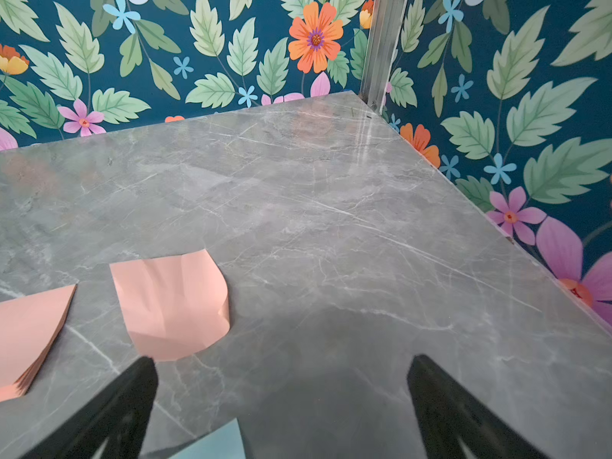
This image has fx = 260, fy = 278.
<question>Can you confirm the jaws are lined up with the blue sheet at x=214, y=440 to within 5 centimeters?</question>
<answer>no</answer>
<question>Looking at this photo, what's the depth of the curled pink page at x=175, y=305? Use cm.</question>
<answer>18.4 centimeters</answer>
<question>What's the range from the camera to the blue sheet at x=214, y=440? Use cm.</question>
<answer>14.6 centimeters</answer>
<question>Does the end effector have to travel left to line up with the curled pink page at x=175, y=305?</question>
<answer>yes</answer>
